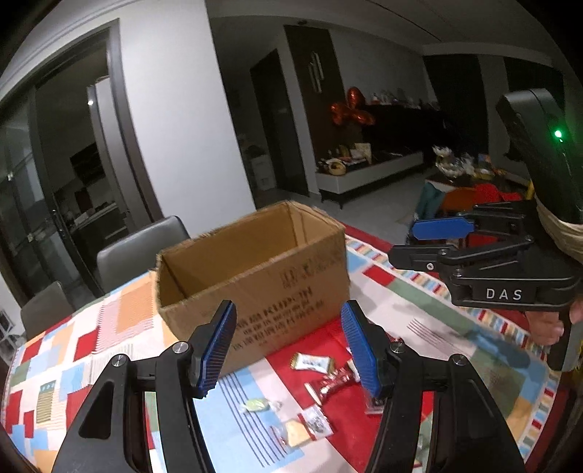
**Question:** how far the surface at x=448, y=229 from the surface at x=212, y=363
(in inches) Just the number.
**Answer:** 7.5

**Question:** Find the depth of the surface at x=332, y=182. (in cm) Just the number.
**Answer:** 232.9

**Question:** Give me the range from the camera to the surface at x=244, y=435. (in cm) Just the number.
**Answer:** 19.3

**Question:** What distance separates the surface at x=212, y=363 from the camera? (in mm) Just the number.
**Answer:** 73

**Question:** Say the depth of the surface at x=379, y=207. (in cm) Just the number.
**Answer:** 227.7

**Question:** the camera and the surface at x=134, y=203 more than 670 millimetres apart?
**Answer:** Yes.

